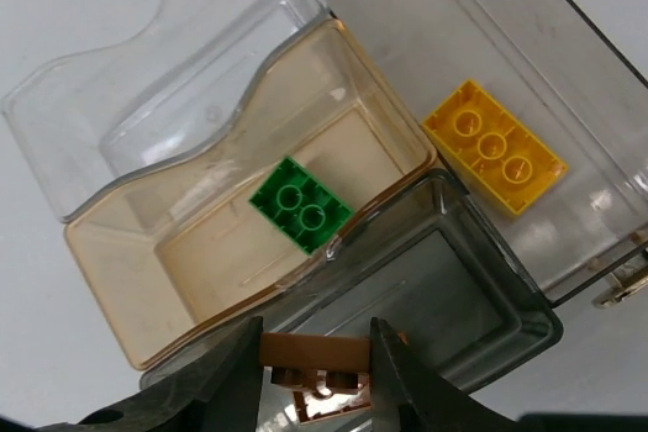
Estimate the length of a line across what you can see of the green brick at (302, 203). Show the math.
True size ≈ 3.1 cm
Edge pixels: (280, 229), (320, 184)
Size in the image = √((320 − 280)² + (229 − 184)²) = 60 px
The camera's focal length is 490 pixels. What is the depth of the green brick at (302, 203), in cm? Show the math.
Depth = focal length × true size / size in the image = 490 × 3.1 / 60 = 25.3 cm
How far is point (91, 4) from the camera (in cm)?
31.9
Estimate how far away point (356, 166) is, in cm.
26.3
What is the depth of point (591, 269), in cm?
23.0
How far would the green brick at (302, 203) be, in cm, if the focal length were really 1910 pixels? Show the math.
Depth = focal length × true size / size in the image = 1910 × 3.1 / 60 = 98.7 cm
